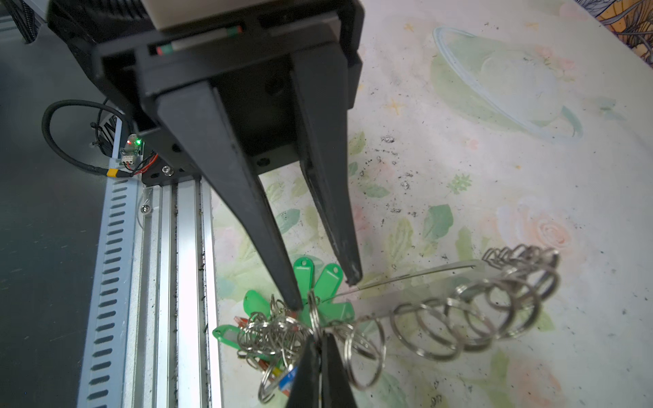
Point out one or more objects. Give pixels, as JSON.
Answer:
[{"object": "wire ring", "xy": [313, 310]}]

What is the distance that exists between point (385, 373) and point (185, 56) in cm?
25.8

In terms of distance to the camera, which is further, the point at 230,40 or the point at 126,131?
the point at 126,131

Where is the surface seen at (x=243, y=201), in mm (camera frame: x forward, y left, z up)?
(79, 27, 5)

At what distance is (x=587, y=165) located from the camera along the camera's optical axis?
0.300 m

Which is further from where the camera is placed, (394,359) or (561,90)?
(561,90)

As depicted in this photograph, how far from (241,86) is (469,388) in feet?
0.934

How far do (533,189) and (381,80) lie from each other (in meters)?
0.251

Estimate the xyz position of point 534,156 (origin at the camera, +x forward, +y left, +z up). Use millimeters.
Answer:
(306, -287, 75)

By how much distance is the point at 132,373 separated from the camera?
0.714 feet

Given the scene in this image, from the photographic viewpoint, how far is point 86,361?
222 mm

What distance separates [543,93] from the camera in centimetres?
34.9

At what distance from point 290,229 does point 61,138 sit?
0.355m

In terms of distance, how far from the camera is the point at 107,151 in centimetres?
31.4

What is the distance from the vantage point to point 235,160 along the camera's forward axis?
79 millimetres

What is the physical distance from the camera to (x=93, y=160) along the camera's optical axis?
0.310 meters

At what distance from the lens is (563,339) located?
22.4cm

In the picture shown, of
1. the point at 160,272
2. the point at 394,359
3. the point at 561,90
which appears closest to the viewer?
the point at 394,359
